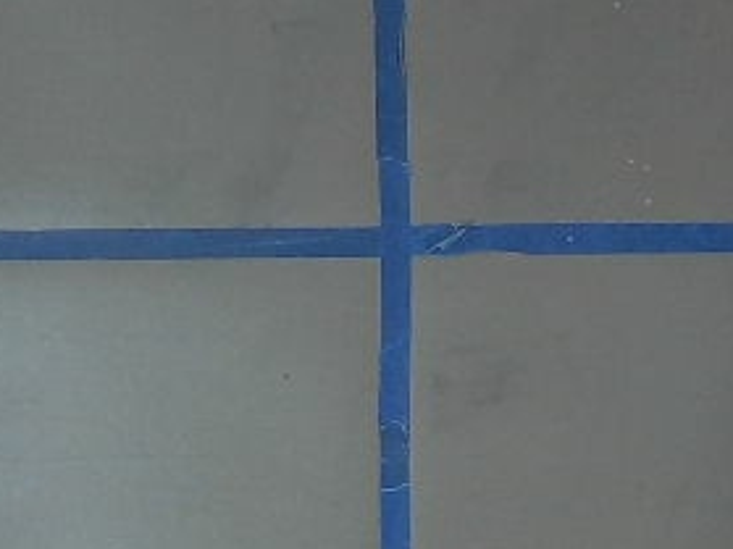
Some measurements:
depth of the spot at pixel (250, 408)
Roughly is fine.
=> 0.41 m
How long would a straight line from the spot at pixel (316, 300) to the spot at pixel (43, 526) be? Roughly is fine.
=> 0.12 m
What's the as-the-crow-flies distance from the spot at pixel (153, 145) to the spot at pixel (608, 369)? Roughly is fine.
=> 0.16 m
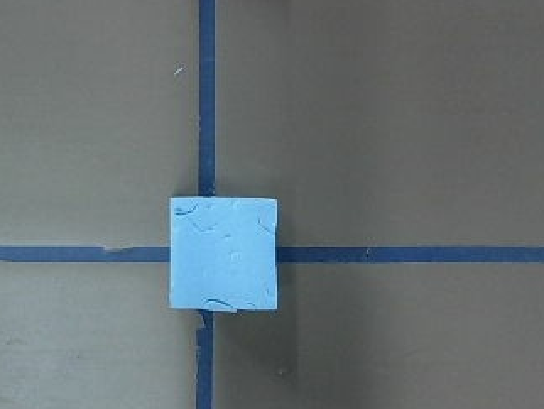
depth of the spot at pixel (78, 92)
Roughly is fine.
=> 0.47 m
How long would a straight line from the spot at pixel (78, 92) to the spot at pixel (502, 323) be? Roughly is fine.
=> 0.30 m
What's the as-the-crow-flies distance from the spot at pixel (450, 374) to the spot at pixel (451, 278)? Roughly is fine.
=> 0.06 m
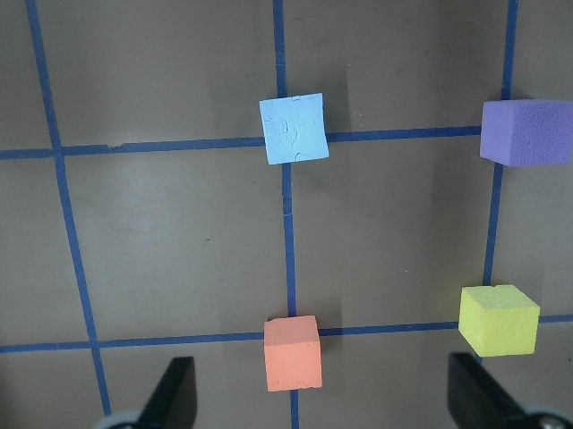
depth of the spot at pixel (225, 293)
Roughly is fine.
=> 0.50 m
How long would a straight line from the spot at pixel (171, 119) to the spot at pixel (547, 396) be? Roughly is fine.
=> 0.59 m
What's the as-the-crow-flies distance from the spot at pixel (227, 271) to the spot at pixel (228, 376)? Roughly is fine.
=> 0.15 m
